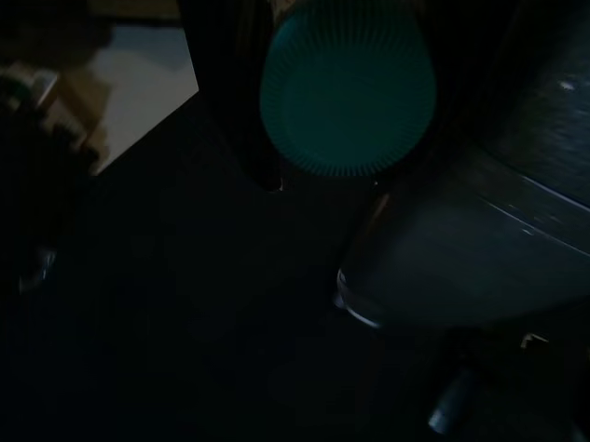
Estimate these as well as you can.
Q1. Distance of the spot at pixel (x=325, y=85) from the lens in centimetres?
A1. Roughly 6.6 cm from the viewpoint.

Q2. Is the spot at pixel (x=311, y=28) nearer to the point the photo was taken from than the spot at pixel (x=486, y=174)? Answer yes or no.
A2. yes

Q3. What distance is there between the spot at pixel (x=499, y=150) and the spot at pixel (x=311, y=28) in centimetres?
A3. Roughly 4.7 cm in a straight line.

